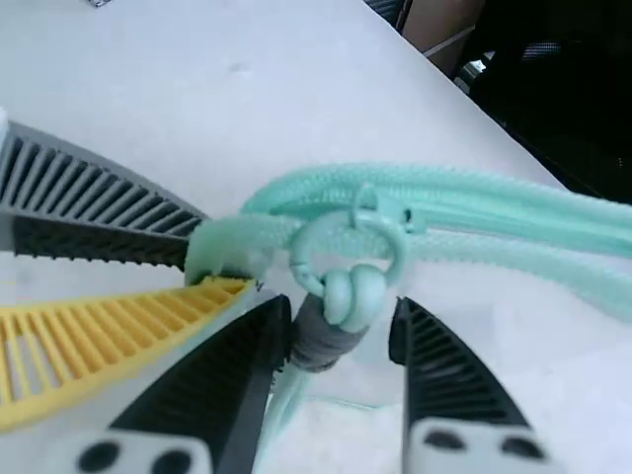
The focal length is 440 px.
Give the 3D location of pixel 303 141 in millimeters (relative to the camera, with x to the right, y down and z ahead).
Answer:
(-20, -85, 397)

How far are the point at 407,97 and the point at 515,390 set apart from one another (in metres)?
0.300

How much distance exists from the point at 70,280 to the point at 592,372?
0.387 meters

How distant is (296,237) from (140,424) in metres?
0.056

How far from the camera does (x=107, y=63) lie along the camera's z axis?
0.378 metres

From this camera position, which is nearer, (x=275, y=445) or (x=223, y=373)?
(x=223, y=373)

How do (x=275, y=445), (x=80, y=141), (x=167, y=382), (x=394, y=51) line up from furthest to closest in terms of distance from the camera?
(x=394, y=51), (x=80, y=141), (x=275, y=445), (x=167, y=382)

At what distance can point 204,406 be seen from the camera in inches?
3.46

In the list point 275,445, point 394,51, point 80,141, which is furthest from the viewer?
point 394,51

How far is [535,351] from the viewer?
0.349m

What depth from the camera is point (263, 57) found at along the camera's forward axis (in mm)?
437

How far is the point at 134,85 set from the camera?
1.228 ft

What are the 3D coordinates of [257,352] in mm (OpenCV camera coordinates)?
(-16, 28, 107)

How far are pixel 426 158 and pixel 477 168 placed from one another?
5.6 cm

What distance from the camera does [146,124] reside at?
1.176 feet

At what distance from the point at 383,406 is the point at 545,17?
0.503 metres

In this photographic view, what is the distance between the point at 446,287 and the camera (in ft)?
1.172

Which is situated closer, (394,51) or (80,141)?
(80,141)

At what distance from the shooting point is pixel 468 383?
9.3 centimetres

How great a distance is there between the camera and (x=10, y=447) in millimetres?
229

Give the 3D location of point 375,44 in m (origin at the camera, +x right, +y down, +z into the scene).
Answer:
(0.056, -0.215, 0.498)

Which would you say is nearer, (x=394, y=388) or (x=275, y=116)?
(x=394, y=388)

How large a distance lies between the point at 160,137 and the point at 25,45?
0.452 ft
